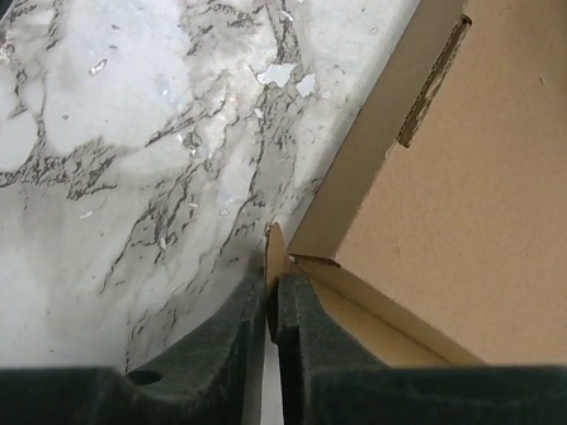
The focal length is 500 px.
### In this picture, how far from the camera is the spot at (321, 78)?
Approximately 17.1 cm.

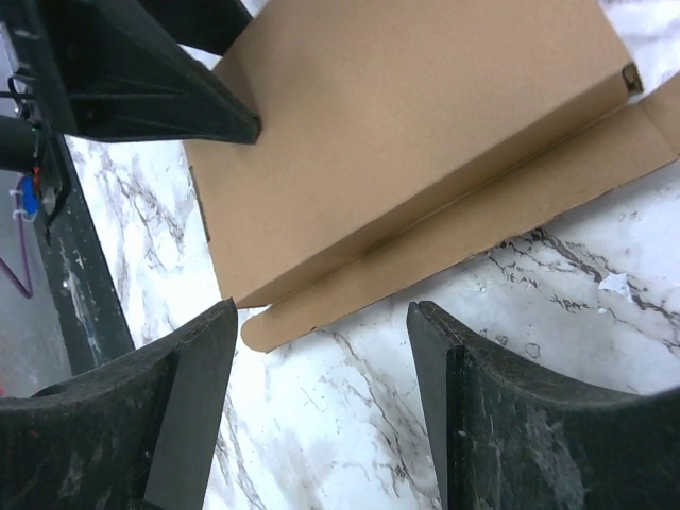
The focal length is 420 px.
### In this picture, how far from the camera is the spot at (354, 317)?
Approximately 21.2 cm.

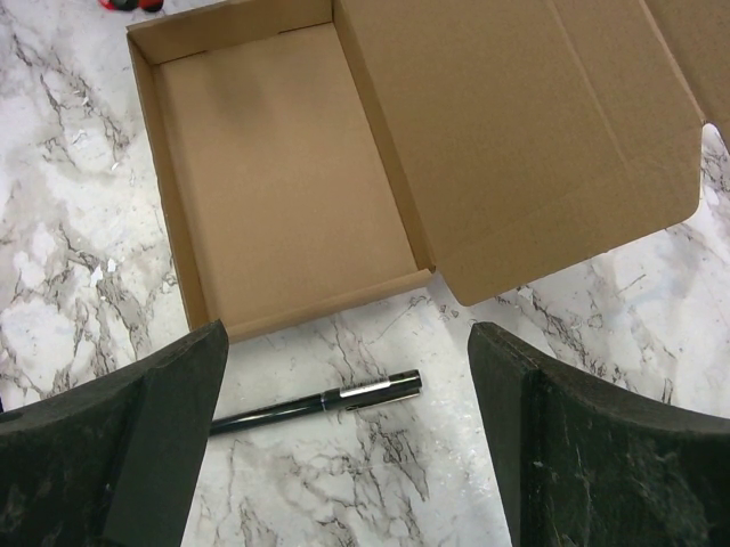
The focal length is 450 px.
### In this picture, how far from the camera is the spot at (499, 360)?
Approximately 12.0 cm.

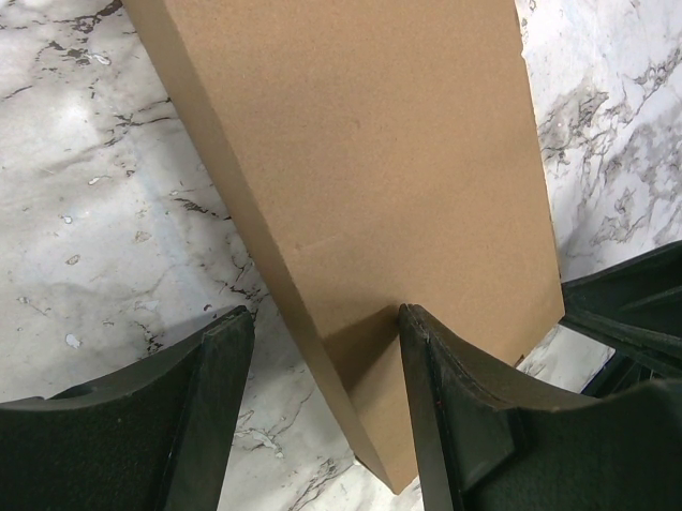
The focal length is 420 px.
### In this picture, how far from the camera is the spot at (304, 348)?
Approximately 15.7 cm.

